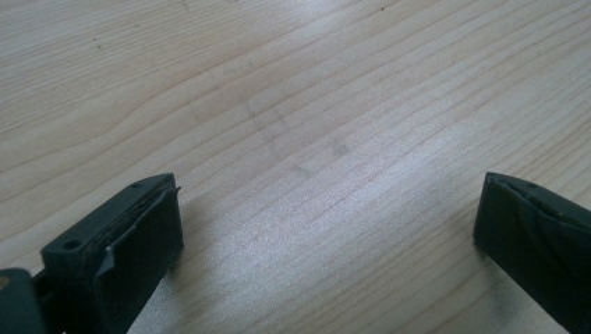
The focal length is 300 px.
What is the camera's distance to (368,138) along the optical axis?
0.113 meters

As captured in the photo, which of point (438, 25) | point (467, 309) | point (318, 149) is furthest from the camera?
point (438, 25)

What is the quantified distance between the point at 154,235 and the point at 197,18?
11.0cm

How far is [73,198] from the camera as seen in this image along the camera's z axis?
0.344 feet

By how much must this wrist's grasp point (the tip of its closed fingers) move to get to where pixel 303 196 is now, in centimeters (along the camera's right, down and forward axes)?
(-0.7, 0.3, -1.0)

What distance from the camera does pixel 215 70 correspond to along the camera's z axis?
12.7 centimetres

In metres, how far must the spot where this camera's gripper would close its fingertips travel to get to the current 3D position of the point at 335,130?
0.022

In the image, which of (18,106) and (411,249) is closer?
(411,249)

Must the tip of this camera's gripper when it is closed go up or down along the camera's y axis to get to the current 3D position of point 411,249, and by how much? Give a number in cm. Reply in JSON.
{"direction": "down", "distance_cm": 1.9}

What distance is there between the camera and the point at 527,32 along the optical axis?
0.444 feet

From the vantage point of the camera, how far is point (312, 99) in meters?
0.121

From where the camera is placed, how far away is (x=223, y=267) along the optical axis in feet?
0.311

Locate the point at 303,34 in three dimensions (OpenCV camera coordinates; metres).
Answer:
(0.003, -0.060, 0.136)

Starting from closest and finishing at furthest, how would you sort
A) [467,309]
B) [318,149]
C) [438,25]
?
[467,309] < [318,149] < [438,25]

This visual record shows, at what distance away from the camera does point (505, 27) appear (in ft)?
0.449

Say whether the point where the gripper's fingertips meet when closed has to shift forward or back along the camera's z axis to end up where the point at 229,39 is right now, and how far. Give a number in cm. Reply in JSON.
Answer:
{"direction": "forward", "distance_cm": 2.1}

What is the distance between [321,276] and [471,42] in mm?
120

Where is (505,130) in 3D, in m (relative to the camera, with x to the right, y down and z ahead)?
(0.080, -0.014, 0.114)

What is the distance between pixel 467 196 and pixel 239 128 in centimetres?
8.5

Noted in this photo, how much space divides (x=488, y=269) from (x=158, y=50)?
15.2 centimetres

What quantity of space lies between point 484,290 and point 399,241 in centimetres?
2.8

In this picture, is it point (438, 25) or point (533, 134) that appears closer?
point (533, 134)

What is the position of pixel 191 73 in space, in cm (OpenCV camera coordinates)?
(-4.4, -4.0, 12.7)

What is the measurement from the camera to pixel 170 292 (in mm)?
92

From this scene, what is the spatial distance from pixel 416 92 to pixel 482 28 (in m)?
0.052

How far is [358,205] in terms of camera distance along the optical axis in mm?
103

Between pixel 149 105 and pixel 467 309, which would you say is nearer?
pixel 467 309
